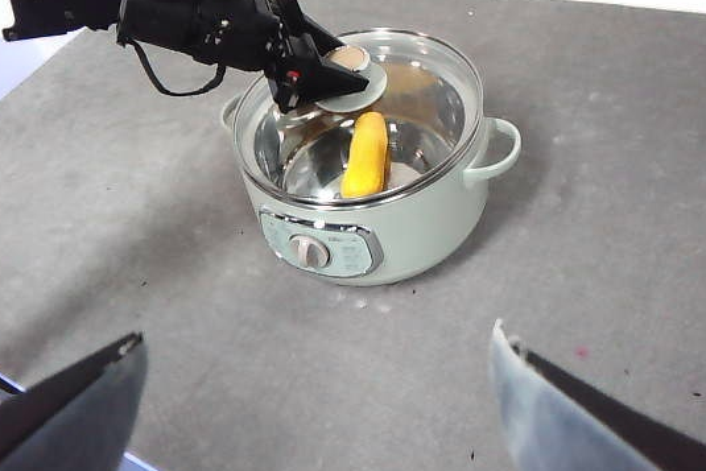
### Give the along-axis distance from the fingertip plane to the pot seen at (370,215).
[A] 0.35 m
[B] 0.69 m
A

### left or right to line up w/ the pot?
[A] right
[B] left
A

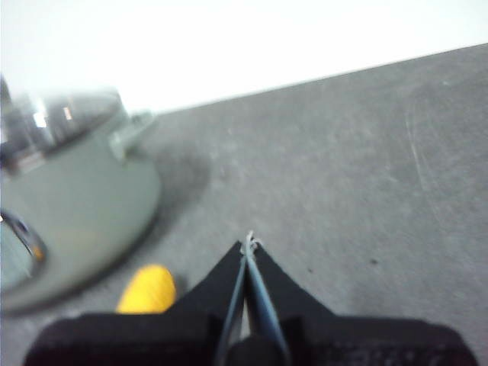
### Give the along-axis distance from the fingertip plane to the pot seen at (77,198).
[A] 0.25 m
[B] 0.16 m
B

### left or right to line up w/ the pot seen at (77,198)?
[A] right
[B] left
B

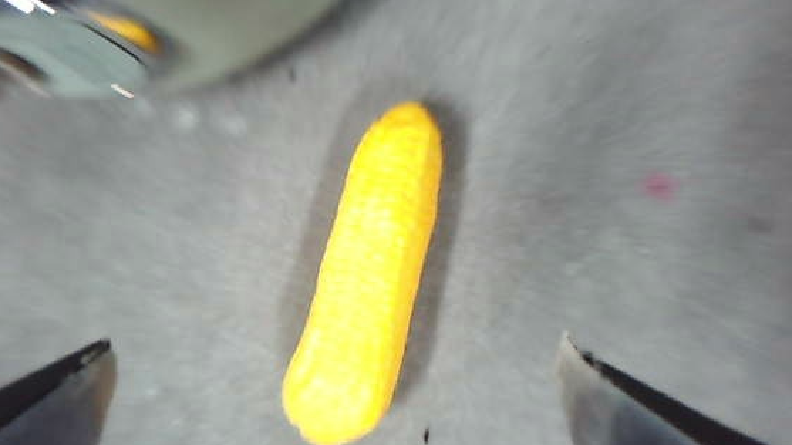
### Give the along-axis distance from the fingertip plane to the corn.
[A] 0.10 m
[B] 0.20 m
A

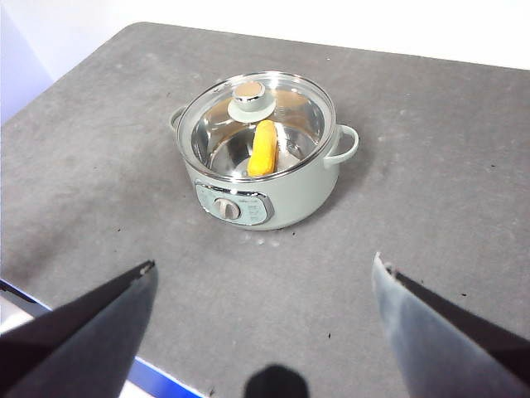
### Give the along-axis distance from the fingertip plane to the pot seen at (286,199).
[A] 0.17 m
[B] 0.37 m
B

